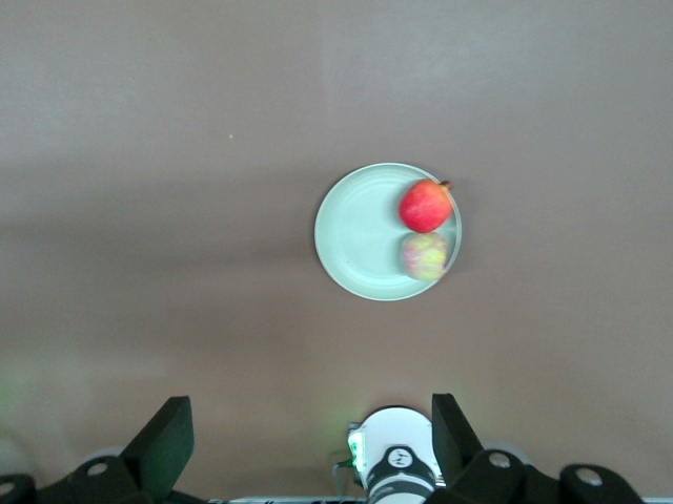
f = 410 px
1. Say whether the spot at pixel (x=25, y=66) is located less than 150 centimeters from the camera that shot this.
yes
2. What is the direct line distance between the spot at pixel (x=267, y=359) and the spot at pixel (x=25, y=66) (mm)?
604 millimeters
